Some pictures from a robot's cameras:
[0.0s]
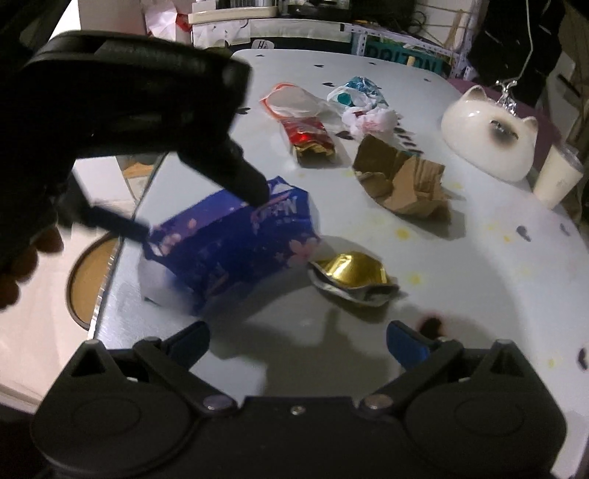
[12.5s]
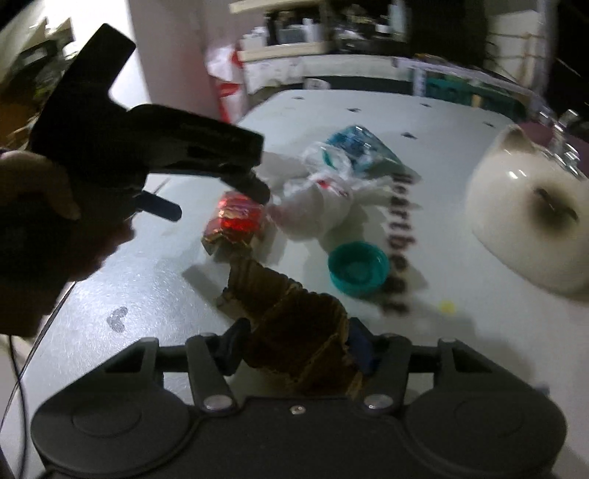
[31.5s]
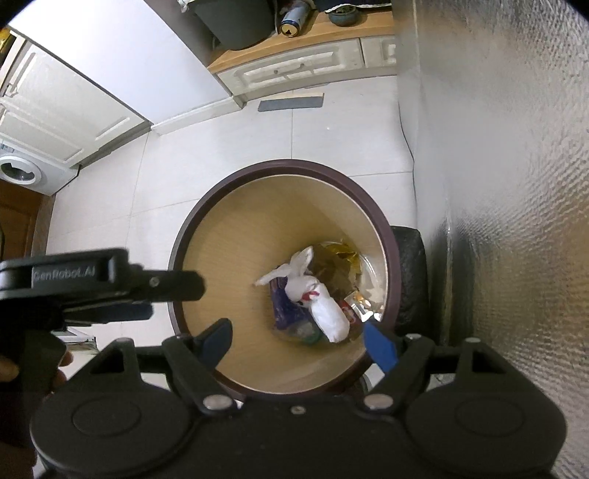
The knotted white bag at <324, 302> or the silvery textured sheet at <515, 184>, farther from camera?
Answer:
knotted white bag
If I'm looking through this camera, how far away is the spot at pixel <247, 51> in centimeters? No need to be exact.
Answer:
69
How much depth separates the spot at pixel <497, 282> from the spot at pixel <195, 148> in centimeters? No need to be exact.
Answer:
82
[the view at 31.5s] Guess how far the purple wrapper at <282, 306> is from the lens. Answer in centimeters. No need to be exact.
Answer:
43
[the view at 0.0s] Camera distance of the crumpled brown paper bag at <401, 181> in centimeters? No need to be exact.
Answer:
27
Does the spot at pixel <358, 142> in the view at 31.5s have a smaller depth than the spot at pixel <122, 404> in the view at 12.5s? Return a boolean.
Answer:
false
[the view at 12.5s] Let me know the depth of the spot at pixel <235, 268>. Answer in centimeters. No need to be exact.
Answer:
16
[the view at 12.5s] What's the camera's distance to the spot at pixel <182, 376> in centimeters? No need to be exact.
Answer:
17
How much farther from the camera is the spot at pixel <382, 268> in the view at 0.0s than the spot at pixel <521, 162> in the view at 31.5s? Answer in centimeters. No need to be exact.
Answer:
10
